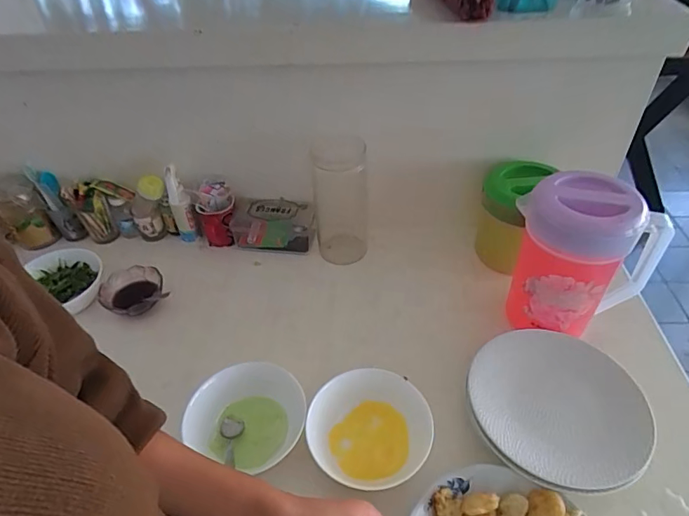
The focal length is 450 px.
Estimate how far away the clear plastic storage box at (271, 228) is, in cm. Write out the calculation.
Endpoints: (229, 222), (314, 229)
True span ≈ 15.9 cm
Span in the image = √((314 - 229)² + (229 - 222)²) = 85 px
Depth = focal length · true span / span in the image = 450 · 15.9 / 85 = 84.2 cm
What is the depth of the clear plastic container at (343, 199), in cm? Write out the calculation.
Endpoints: (338, 135), (343, 265)
True span ≈ 22.3 cm
Span in the image = √((343 - 338)² + (265 - 135)²) = 130 px
Depth = focal length · true span / span in the image = 450 · 22.3 / 130 = 77.2 cm
